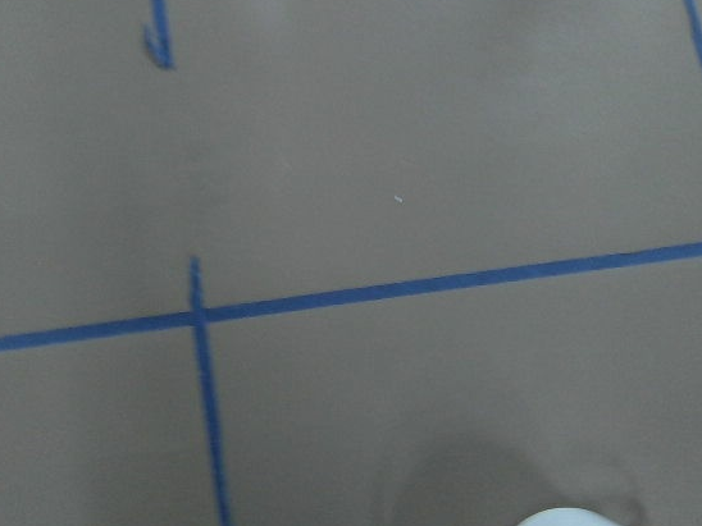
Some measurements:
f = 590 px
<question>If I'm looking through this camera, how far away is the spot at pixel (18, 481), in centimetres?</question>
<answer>38.3 centimetres</answer>
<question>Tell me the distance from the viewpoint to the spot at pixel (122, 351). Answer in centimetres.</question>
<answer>39.7 centimetres</answer>
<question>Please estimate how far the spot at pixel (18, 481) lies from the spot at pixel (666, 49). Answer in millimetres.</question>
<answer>552 millimetres</answer>
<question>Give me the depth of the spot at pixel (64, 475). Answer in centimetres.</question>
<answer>38.4 centimetres</answer>
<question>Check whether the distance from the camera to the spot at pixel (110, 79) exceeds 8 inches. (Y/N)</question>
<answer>Y</answer>
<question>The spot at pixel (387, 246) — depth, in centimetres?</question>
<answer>42.0 centimetres</answer>
